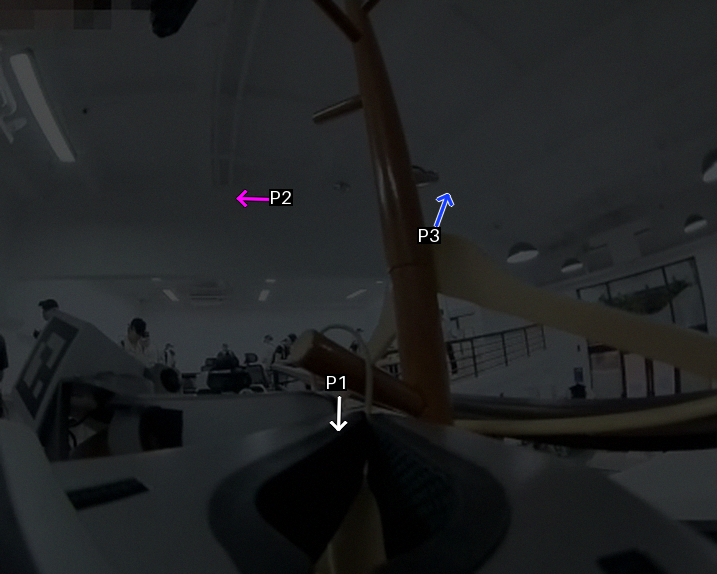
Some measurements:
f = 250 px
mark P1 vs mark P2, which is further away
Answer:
Mark P2.
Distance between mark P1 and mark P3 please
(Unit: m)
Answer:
Roughly 4.3 m.
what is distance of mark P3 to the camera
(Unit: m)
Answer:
Roughly 3.8 m.
